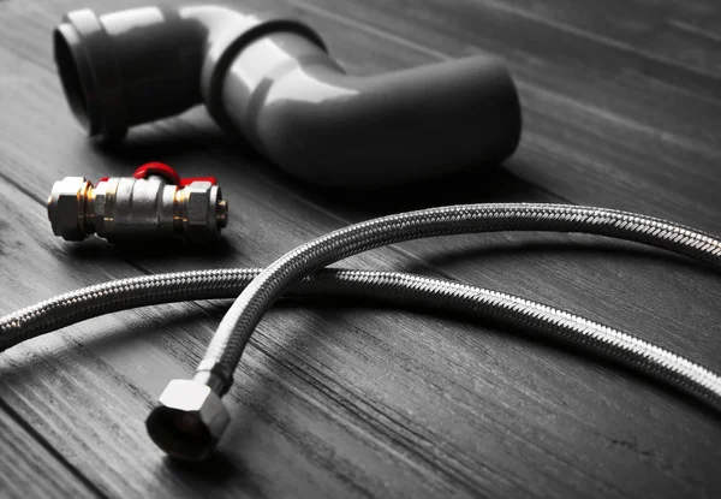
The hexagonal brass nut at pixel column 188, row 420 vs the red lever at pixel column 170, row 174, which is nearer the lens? The hexagonal brass nut
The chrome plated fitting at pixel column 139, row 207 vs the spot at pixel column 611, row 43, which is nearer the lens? The chrome plated fitting at pixel column 139, row 207
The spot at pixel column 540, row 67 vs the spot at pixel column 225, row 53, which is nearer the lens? The spot at pixel column 225, row 53
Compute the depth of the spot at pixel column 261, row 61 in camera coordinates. Approx. 57.0 centimeters
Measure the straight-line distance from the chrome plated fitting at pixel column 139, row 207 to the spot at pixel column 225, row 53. Approx. 9.7 centimeters
